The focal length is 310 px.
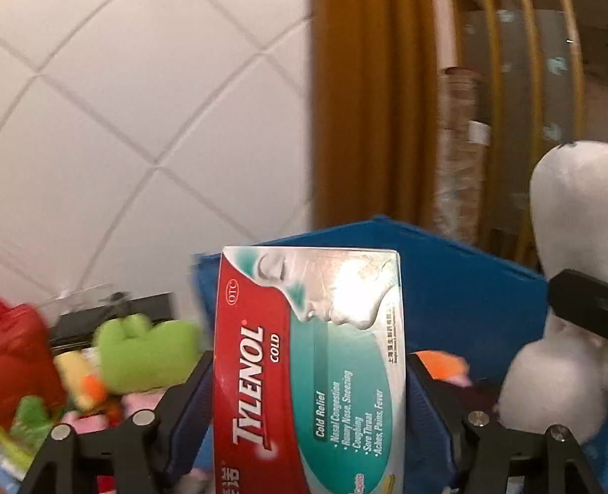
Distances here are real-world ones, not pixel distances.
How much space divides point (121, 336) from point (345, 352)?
453mm

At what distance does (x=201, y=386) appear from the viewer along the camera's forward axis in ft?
0.296

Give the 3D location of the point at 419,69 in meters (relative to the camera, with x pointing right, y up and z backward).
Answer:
(0.386, 0.615, -0.864)

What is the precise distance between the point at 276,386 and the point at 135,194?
0.704 metres

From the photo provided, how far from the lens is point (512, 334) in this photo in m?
0.408

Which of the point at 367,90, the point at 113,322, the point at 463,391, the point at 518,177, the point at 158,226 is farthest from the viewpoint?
the point at 518,177

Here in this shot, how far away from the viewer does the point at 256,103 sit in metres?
0.757

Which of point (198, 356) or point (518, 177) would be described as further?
point (518, 177)

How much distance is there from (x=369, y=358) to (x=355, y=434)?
0.028m

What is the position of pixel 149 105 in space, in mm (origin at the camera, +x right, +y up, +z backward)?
(-363, 344, -607)

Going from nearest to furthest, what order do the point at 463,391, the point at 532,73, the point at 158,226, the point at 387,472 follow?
the point at 387,472, the point at 463,391, the point at 158,226, the point at 532,73

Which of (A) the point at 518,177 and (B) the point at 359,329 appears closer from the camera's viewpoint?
(B) the point at 359,329

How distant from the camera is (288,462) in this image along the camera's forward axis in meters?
0.084

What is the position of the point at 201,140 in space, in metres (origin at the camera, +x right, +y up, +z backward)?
(-0.256, 0.271, -0.707)

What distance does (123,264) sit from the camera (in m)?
0.673

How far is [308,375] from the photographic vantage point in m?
0.097

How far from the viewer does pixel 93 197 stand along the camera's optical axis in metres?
0.591

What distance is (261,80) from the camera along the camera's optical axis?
2.439ft

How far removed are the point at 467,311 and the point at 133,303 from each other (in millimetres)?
646

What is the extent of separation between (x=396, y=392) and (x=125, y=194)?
2.404 feet

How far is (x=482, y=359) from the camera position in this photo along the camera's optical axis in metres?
0.456

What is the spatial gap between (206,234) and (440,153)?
0.884m

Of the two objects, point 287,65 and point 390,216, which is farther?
point 390,216
